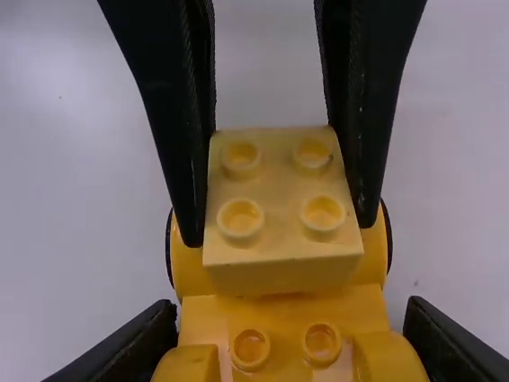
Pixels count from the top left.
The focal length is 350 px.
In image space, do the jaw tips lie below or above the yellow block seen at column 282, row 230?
Below
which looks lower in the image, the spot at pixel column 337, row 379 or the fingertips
The spot at pixel column 337, row 379
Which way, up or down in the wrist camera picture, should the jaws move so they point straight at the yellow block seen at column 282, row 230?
Up
